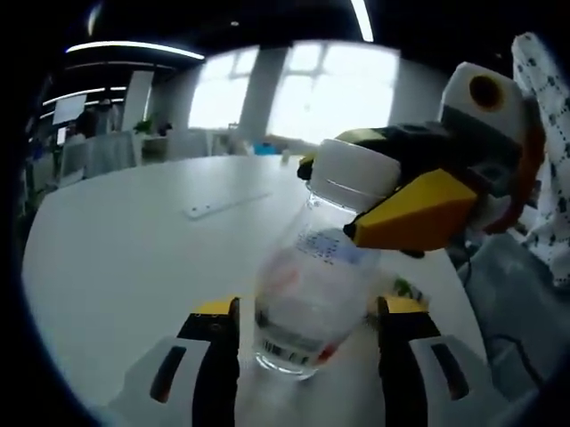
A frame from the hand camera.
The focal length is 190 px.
I need to know which of the white cap seen at 354,172 and the spot at pixel 354,107 is farther from the camera. Answer: spot at pixel 354,107
Need depth of the flat white power strip seen at 227,206 from the camera. (Unit: m) Answer: 0.41
The spot at pixel 288,141 is how far from the camera (m)? Answer: 2.66
Out of the spot at pixel 297,322 and the spot at pixel 222,130, which one is the farther away? Answer: spot at pixel 222,130
Calculate the distance from the spot at pixel 297,322 to the white cap seen at 354,172. (Unit: m) Answer: 0.07
Give the depth of the spot at pixel 245,94 relative to the camera. (Unit: m) Answer: 2.68
